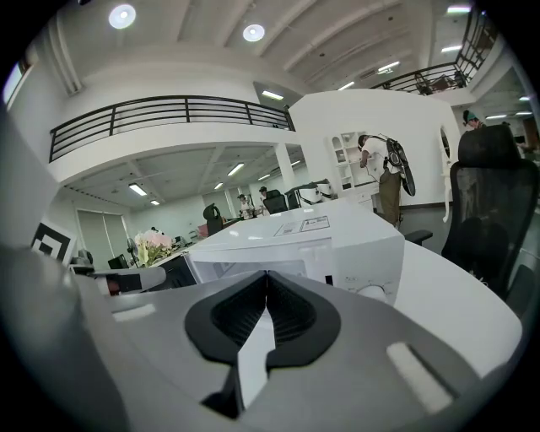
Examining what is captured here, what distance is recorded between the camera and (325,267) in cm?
16.0

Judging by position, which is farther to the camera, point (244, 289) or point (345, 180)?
point (345, 180)

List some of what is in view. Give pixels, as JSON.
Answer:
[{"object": "microwave", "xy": [312, 232]}]

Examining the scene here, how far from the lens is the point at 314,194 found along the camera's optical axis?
2599 millimetres

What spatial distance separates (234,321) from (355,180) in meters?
2.888

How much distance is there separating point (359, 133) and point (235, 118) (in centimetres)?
266.7

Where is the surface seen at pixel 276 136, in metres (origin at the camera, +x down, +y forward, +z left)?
(-1.960, 2.963, -0.150)

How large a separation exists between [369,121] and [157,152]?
387.5cm

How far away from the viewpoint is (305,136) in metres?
2.842

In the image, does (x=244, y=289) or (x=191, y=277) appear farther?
(x=191, y=277)

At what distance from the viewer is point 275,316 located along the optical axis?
0.090 metres

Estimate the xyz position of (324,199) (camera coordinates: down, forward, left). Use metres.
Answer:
(-0.315, 2.781, -1.231)

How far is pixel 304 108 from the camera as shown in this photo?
2612 millimetres

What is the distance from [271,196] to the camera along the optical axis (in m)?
2.713

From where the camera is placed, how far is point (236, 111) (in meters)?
2.538

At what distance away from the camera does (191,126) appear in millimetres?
1873

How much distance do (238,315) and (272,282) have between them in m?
0.036

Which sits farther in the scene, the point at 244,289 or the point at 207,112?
the point at 207,112
